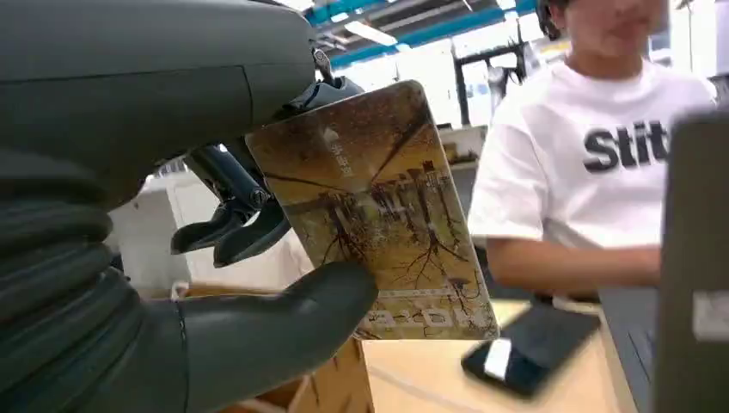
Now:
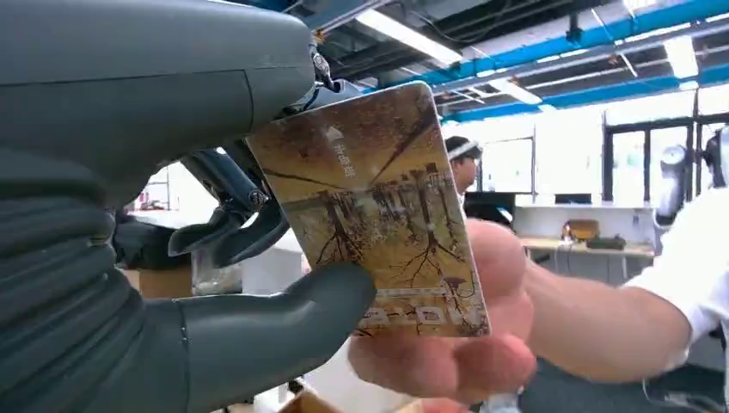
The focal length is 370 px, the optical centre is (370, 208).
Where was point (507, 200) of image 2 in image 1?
hidden
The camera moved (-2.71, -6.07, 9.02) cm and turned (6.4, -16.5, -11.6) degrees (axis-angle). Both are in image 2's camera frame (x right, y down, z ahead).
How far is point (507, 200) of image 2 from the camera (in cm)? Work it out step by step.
In image 1: hidden, so can't triangulate
Estimated depth: about 244.6 cm
